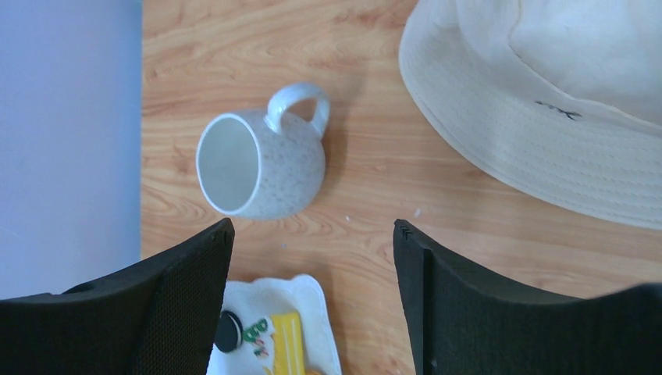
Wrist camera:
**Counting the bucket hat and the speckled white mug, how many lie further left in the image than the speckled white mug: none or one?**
none

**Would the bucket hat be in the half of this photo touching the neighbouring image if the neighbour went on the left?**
no

